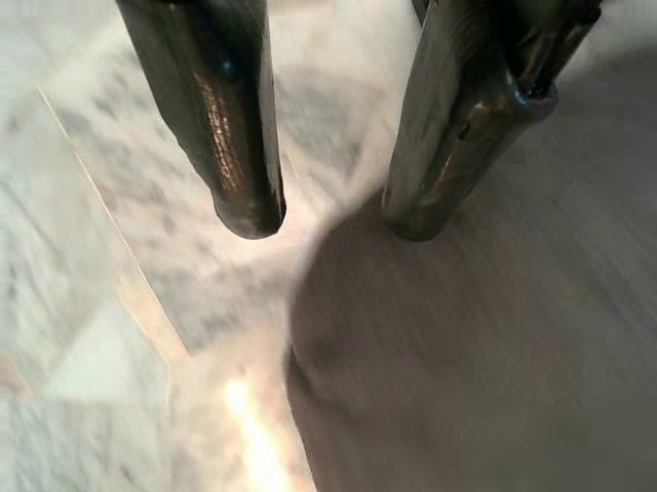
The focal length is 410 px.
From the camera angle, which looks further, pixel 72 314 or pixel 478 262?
pixel 72 314

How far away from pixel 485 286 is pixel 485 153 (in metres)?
0.05

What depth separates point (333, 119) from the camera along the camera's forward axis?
63.3 centimetres

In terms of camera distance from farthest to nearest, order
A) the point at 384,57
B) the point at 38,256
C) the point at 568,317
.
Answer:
the point at 38,256
the point at 384,57
the point at 568,317

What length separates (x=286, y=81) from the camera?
2.056 ft

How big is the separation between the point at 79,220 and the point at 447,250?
760mm

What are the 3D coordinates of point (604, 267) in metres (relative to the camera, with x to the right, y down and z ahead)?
(0.064, 0.005, 0.093)

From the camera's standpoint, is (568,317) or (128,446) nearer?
(568,317)

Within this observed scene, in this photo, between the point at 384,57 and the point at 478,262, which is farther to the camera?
the point at 384,57

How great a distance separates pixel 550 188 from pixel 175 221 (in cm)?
66.2

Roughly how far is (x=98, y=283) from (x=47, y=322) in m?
0.14

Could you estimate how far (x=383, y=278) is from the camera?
0.11 metres

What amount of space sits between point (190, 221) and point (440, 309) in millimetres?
636

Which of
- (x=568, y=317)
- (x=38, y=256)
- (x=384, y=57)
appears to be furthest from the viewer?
(x=38, y=256)

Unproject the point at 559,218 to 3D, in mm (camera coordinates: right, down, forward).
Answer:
(57, -7, 99)

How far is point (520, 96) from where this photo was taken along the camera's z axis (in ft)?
0.18

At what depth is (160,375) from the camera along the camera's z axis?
2.452 ft

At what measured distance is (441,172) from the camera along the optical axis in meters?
0.07

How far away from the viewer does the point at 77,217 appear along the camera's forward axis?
2.303 ft

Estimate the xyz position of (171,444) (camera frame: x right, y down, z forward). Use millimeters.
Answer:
(-308, 387, 782)

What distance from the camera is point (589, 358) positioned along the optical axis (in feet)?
0.31

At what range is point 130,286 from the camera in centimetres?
71.5

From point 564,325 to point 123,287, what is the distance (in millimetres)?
754
